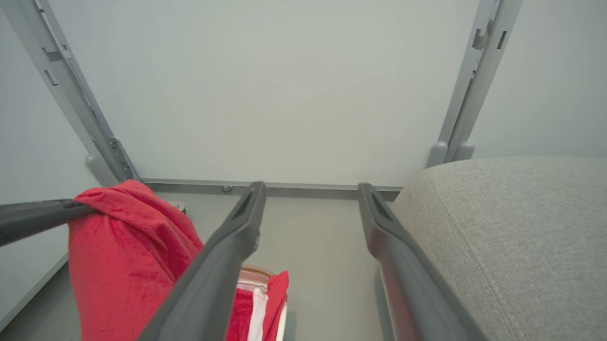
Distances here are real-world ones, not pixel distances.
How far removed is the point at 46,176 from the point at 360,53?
756 millimetres

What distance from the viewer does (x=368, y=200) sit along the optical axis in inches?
3.75

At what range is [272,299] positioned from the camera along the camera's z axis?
1.171 ft

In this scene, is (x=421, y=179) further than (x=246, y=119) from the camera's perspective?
No

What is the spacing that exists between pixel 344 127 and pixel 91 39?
0.660 meters

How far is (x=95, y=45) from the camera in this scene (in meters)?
0.544

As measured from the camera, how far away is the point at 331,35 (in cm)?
49.3

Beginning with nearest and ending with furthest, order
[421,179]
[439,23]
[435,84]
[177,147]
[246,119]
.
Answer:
[421,179]
[439,23]
[435,84]
[246,119]
[177,147]

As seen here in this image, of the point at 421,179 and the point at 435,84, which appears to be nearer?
the point at 421,179

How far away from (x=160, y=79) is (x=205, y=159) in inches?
9.80

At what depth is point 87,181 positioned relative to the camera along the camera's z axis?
1.945ft

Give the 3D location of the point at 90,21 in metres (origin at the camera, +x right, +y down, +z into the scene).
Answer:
(-0.497, -0.349, 0.512)

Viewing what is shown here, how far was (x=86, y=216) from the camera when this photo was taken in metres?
0.130

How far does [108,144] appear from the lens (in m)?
0.694

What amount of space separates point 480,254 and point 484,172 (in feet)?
0.459

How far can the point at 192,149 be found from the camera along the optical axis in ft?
2.302

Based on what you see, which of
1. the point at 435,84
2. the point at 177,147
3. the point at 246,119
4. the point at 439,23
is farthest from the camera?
the point at 177,147

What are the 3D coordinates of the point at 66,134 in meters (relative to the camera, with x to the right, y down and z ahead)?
(-0.571, -0.086, 0.534)

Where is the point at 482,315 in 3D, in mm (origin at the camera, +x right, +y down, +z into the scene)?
(162, 132, 203)

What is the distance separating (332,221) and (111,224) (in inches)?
24.35

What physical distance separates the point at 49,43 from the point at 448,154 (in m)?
1.037

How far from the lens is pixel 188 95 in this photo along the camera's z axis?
1.976 ft

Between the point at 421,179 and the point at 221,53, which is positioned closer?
the point at 421,179
